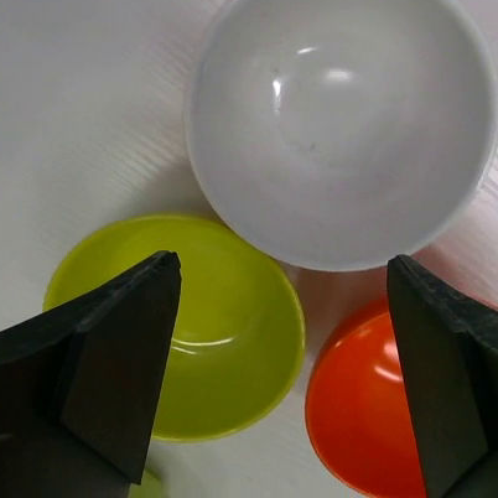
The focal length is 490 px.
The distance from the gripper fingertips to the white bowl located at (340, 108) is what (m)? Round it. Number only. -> 0.10
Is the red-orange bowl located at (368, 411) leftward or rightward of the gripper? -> right
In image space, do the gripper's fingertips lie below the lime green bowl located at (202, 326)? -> no
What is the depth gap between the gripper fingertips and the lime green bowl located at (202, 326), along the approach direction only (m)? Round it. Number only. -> 0.03
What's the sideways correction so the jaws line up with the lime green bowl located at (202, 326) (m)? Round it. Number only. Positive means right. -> -0.05
